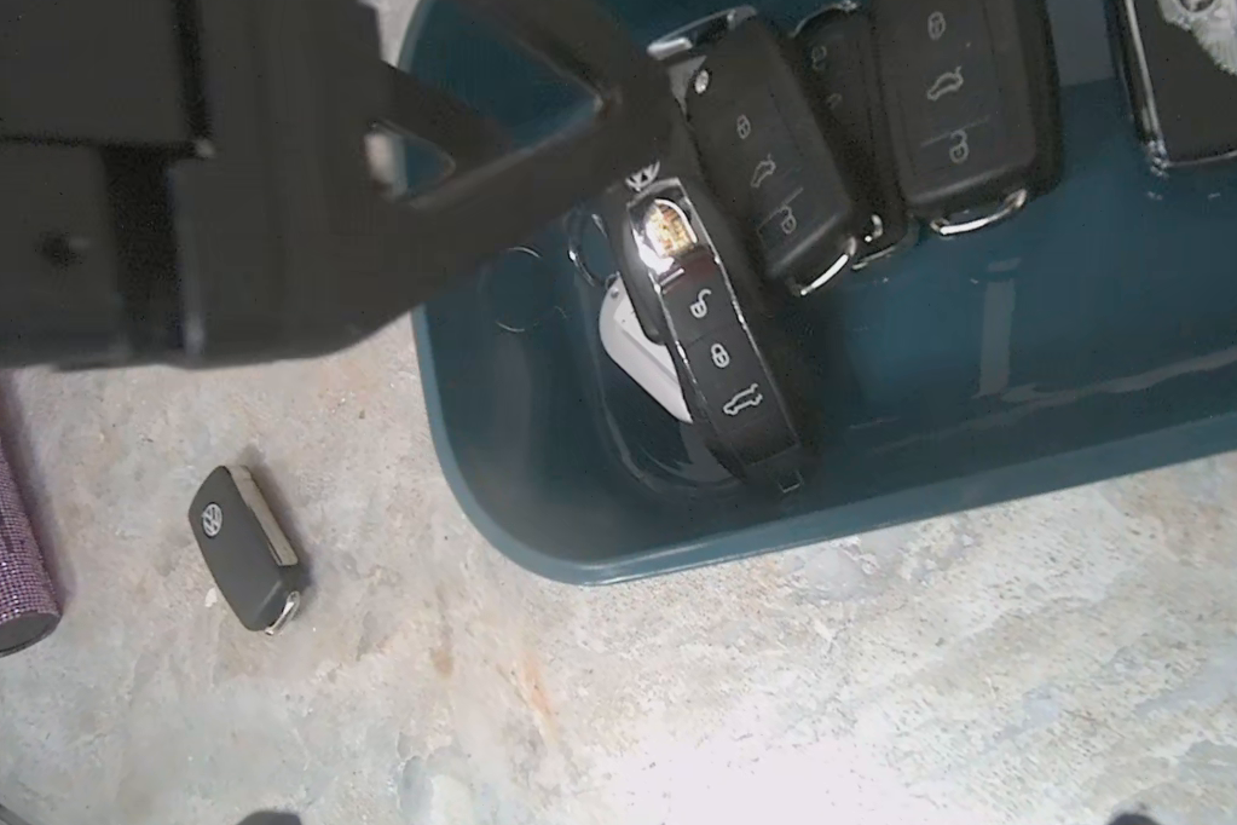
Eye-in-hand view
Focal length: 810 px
max dimension of the Volkswagen car key at 770,166: 0.069 meters
the Volkswagen car key at 770,166 grasp width: 0.033 meters
